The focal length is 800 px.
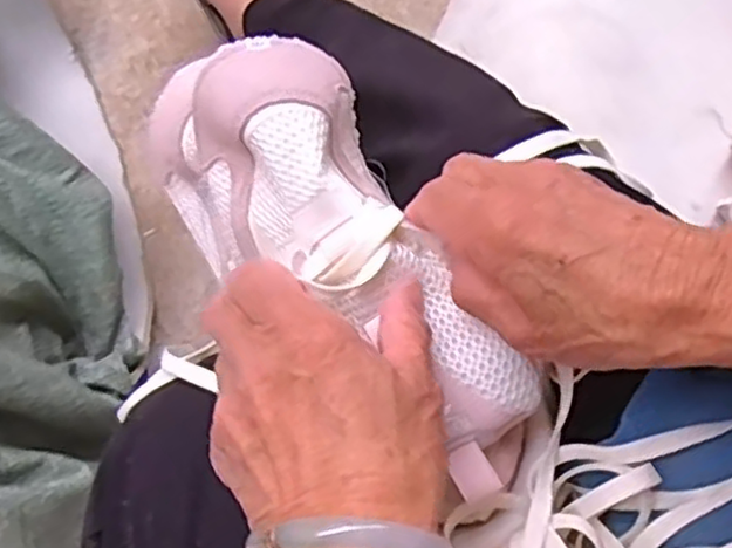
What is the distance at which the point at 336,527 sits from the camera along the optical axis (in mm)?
243

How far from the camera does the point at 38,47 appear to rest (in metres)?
0.74

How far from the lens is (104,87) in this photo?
763 mm

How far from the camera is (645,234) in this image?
0.27 m

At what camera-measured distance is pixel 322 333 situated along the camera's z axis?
276 millimetres

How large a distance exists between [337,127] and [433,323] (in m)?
0.10

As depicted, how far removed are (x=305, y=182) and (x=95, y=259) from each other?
14.00 inches

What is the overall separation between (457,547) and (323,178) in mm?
168

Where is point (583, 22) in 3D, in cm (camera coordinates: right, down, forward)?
(20.8, -24.0, 76.6)

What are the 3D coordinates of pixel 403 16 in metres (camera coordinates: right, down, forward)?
(0.036, -0.249, 0.774)

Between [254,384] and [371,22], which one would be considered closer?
[254,384]

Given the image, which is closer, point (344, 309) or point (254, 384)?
point (254, 384)

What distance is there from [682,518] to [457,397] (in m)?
0.10

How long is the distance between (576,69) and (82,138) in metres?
0.46

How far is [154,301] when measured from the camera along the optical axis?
0.71 meters

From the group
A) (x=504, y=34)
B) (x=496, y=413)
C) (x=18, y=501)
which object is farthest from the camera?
(x=504, y=34)

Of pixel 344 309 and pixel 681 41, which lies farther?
pixel 681 41

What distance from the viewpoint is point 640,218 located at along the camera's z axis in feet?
0.90

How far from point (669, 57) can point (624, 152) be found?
0.400 ft

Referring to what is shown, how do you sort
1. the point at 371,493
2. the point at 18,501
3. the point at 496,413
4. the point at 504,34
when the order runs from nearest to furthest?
the point at 371,493
the point at 496,413
the point at 18,501
the point at 504,34

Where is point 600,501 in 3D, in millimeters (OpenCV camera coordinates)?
(93, 90, 321)

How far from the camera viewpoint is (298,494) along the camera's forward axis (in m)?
0.26

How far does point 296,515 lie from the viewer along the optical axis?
0.26m
